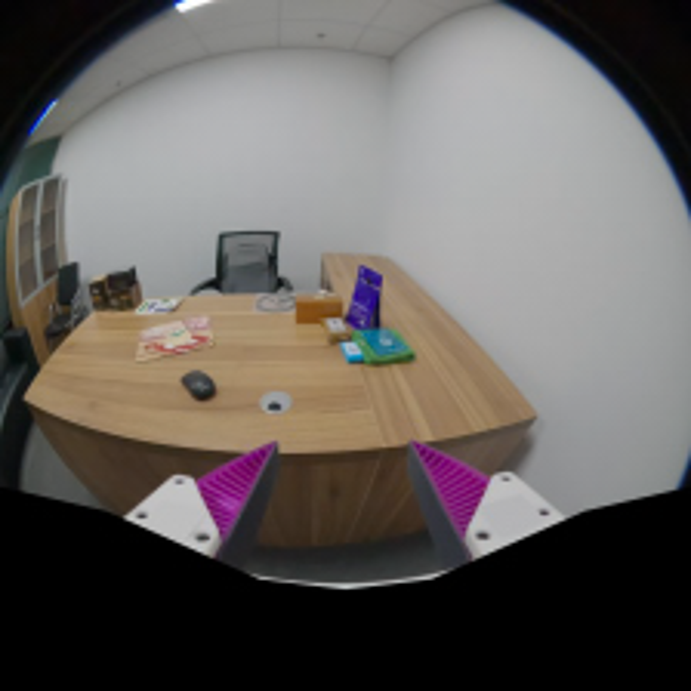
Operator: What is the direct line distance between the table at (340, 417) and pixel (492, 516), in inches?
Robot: ~19.1in
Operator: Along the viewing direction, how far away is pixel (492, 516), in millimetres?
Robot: ~69mm
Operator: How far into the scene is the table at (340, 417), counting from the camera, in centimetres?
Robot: ~54.3cm
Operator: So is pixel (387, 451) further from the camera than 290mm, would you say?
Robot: yes
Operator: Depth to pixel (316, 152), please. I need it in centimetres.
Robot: ~169.2cm
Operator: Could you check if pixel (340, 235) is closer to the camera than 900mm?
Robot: no
